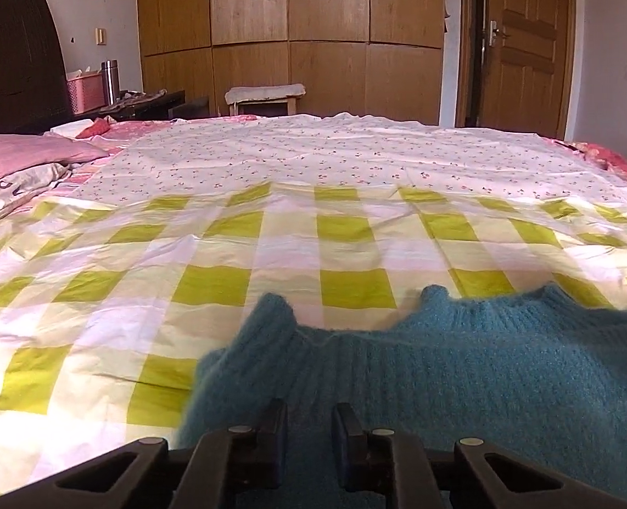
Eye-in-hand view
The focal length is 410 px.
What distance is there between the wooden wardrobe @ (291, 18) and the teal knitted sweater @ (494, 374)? About 222.9 centimetres
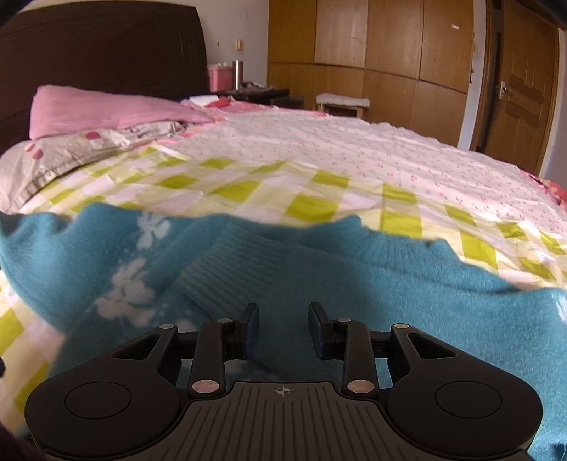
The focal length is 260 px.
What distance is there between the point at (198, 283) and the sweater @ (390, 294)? About 14.7 centimetres
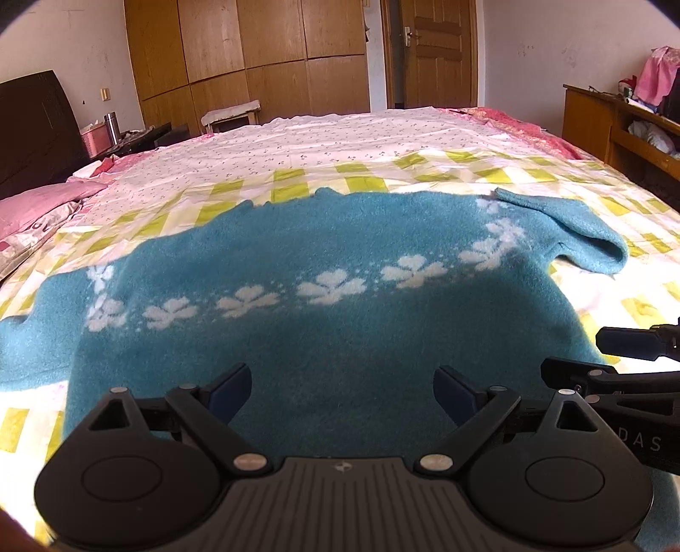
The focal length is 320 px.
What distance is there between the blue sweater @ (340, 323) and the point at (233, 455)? About 17.7 centimetres
